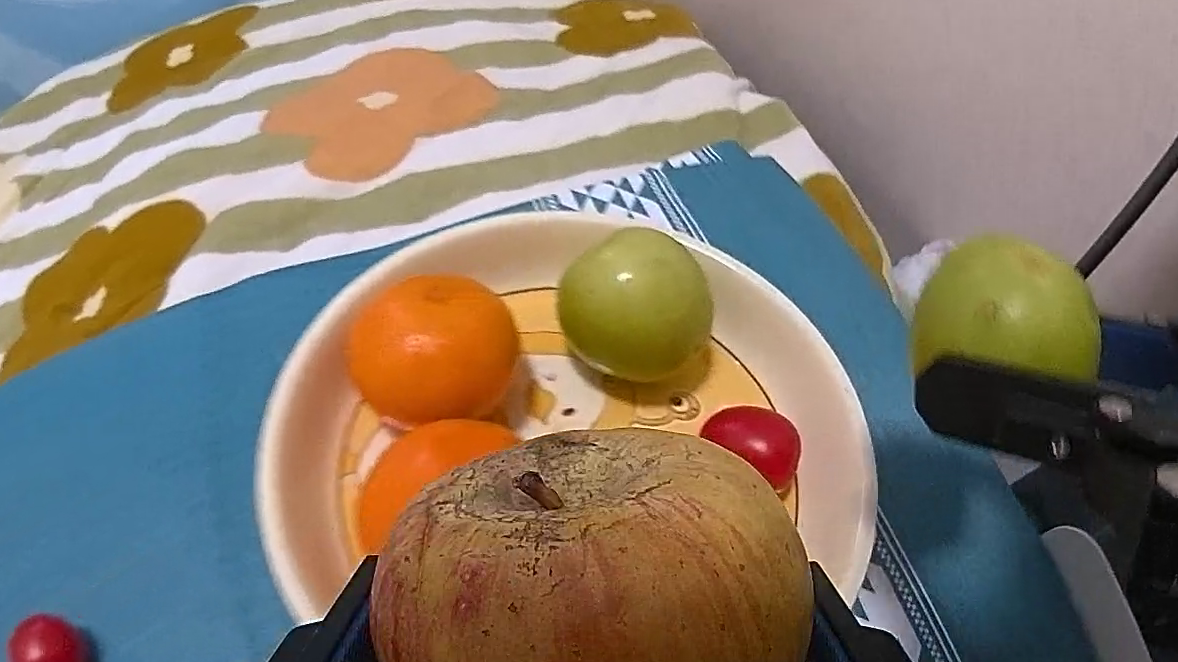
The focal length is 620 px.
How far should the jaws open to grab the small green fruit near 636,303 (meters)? I'd put it at 0.054 m.
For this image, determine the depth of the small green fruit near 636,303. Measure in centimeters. Around 19.7 cm.
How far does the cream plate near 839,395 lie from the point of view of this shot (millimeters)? Estimated at 196 mm.
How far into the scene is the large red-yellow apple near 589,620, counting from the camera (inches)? The camera is 2.9 in from the large red-yellow apple near 589,620.
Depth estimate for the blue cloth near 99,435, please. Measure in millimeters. It's about 202 mm away.
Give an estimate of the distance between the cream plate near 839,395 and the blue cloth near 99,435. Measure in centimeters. The distance is about 29.5 cm.
